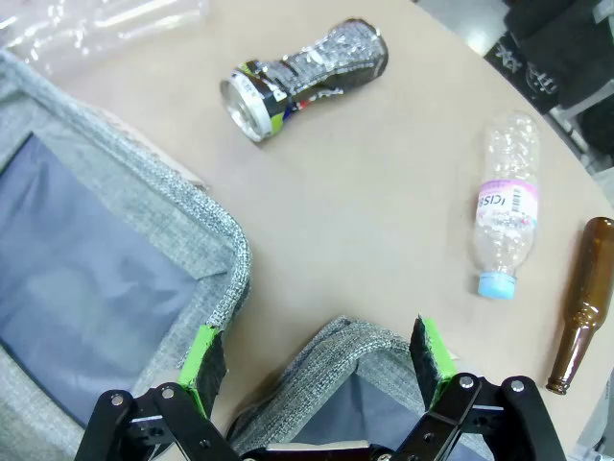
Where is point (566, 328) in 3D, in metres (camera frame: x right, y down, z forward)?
(0.260, 0.092, 0.273)

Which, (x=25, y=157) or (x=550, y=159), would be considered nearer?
(x=25, y=157)

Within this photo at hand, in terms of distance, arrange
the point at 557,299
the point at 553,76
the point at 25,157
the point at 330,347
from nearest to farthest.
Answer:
the point at 330,347 → the point at 25,157 → the point at 557,299 → the point at 553,76

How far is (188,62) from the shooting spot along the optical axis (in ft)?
0.889

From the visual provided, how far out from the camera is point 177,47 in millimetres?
271

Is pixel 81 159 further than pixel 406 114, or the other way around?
pixel 406 114

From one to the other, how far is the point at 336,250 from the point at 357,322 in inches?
2.26

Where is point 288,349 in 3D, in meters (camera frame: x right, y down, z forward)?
(-0.014, 0.084, 0.252)

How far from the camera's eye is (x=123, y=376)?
0.226 metres

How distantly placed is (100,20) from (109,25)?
0.059ft

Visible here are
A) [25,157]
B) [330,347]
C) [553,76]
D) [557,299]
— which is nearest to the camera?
[330,347]

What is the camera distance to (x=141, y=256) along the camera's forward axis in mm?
241

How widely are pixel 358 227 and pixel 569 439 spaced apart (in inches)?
14.62

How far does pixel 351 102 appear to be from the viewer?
0.942 feet

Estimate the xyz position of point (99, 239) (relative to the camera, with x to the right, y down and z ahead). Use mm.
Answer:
(-161, 2, 237)

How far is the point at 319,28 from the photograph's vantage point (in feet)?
0.965

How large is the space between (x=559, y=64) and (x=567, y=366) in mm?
815

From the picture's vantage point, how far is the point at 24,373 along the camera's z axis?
0.669 ft

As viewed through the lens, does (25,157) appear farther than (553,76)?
No

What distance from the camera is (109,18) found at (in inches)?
10.48

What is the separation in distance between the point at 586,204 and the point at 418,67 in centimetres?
25.6

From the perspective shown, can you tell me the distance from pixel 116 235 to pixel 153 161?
100 mm

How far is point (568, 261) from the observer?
0.992 feet
